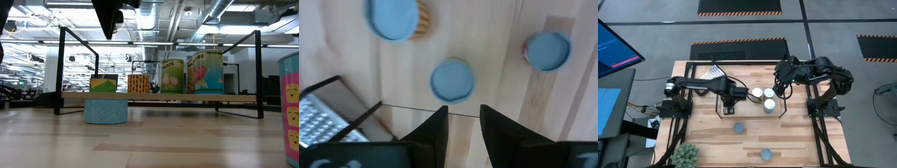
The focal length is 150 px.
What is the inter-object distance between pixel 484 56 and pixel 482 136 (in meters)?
0.181

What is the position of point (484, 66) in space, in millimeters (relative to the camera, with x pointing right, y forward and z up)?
(54, 237, 29)

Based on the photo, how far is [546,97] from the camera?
0.934ft

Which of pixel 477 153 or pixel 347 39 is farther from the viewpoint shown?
pixel 477 153

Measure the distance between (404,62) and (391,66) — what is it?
24mm

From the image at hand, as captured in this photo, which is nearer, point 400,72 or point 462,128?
point 400,72

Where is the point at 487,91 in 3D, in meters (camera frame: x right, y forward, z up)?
(0.062, 0.247, -0.009)

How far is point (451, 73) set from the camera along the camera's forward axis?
21.8cm

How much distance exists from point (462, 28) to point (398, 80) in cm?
13.4

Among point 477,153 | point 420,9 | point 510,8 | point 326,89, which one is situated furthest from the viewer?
point 477,153

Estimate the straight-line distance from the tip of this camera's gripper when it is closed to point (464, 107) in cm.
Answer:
15.1

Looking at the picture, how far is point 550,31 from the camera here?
25.1cm

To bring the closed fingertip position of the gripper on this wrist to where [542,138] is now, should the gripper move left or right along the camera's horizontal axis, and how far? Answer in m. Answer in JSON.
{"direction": "right", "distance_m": 0.027}

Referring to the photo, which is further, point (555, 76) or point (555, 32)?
point (555, 76)

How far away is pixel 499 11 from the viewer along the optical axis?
0.212 metres

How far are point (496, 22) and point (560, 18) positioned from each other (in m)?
0.117

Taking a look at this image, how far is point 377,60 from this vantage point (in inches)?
11.52

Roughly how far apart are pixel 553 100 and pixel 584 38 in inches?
4.57

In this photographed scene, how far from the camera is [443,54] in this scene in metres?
0.237

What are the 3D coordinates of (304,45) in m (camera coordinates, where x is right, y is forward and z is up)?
(-0.286, 0.296, 0.080)

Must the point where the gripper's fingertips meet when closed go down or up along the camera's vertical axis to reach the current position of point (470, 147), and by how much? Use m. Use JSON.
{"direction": "down", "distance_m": 0.119}

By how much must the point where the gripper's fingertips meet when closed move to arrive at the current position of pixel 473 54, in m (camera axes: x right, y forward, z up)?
(0.026, 0.123, 0.067)

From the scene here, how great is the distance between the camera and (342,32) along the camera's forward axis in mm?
282

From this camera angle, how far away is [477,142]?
33.0 cm

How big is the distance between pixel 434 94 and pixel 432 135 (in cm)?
16.0

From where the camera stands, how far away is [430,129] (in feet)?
0.225

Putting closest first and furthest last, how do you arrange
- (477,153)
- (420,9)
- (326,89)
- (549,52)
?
(420,9) < (549,52) < (326,89) < (477,153)
